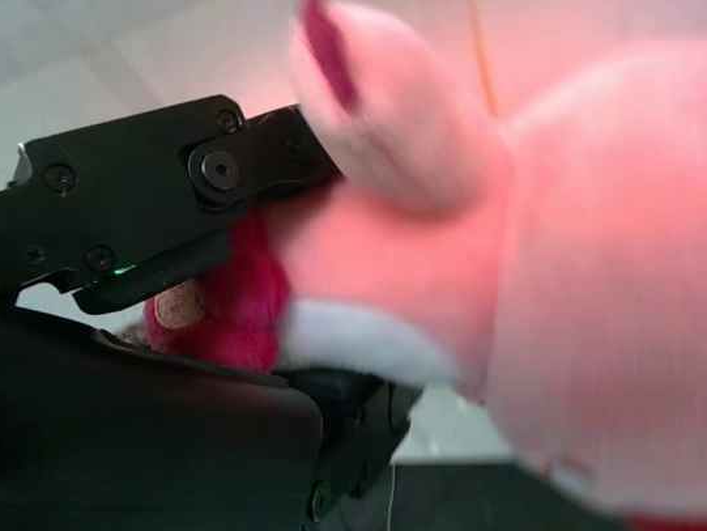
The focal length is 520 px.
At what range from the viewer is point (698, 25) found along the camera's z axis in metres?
0.127

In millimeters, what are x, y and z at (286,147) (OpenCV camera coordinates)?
(-12, -20, 89)

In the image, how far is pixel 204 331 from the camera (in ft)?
0.292

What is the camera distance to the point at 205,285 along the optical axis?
90 millimetres

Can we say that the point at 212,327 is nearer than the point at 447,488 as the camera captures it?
Yes

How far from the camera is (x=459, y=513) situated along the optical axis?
0.787 m

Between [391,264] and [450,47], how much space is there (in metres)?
0.075

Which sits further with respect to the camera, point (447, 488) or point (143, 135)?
point (447, 488)

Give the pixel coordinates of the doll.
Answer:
(593, 284)

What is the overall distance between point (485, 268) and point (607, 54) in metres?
0.085

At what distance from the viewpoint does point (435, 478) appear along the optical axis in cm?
82.4

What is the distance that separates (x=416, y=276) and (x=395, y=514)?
0.836m

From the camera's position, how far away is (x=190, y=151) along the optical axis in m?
0.080

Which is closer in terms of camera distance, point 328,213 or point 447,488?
point 328,213

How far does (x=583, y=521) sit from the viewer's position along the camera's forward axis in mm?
729

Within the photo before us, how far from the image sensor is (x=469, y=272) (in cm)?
8.5

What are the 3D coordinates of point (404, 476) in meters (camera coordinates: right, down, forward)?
(0.083, 0.347, 0.843)

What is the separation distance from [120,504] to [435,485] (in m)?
0.841
